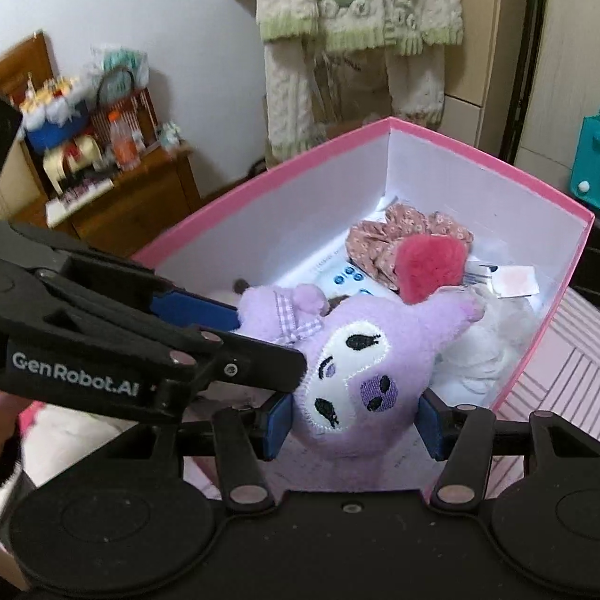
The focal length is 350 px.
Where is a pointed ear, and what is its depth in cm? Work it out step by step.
Pixel: (447, 313)
Opposite edges: (437, 291), (462, 333)
Apparent size = √((462 − 437)² + (333 − 291)²) = 49 px
True size ≈ 2.2 cm
Distance = focal length × true size / apparent size = 350 × 2.2 / 49 = 15.7 cm
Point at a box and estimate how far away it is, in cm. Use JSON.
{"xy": [274, 226], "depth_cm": 26.0}
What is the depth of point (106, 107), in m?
0.724
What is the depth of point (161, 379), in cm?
7.5
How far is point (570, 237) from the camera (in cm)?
22.5
